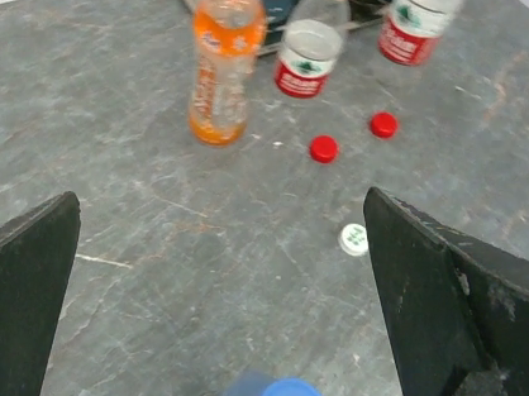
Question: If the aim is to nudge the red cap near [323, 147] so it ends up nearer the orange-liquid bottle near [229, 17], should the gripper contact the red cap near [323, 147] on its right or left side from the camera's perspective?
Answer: right

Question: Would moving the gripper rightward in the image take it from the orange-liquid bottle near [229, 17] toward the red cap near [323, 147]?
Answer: yes

